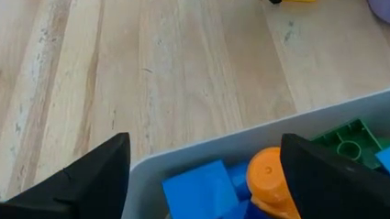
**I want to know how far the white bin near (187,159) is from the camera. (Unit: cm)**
17.5 cm

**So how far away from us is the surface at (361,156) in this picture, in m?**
0.178 m

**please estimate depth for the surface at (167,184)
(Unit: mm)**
170 mm

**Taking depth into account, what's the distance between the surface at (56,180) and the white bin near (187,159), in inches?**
4.4 in

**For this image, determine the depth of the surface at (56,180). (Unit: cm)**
6.8 cm

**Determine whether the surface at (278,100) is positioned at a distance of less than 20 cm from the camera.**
no

